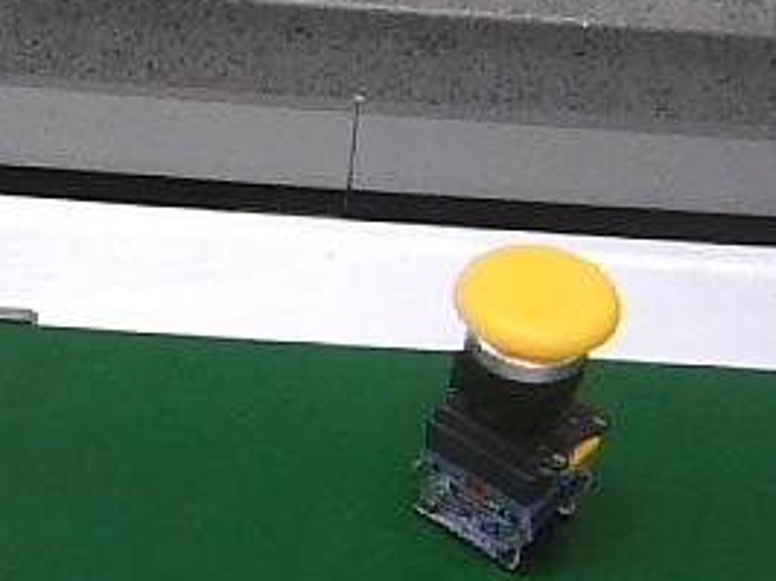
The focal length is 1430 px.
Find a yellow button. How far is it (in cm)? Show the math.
Position in the image: (529, 299)
Endpoints: (456, 303), (619, 303)
Apparent size = 619 - 456 = 163 px
Real size ~ 3.7 cm
Distance = focal length * real size / apparent size = 1430 * 3.7 / 163 = 32.5 cm
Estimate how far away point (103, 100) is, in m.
0.57
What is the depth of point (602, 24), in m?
0.53
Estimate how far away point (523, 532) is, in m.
0.35
